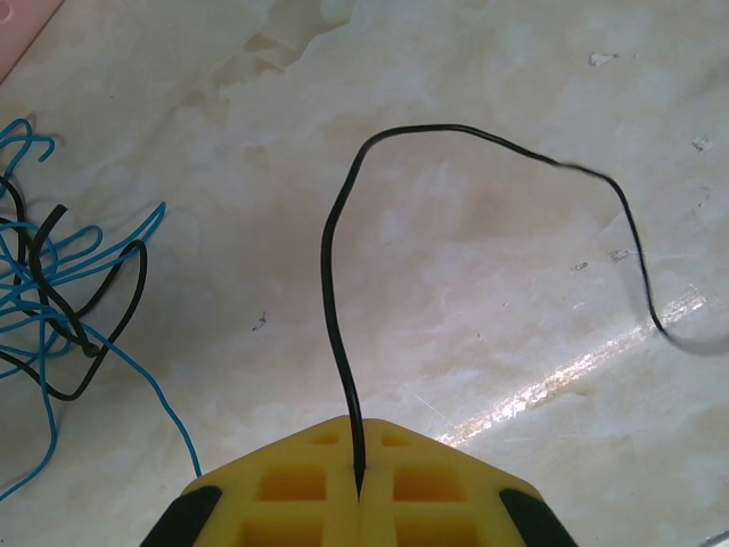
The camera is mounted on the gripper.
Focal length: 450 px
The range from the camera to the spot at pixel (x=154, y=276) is 7.8 inches.
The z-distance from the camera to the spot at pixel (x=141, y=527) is 8.0 inches.
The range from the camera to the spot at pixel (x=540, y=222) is 7.3 inches.
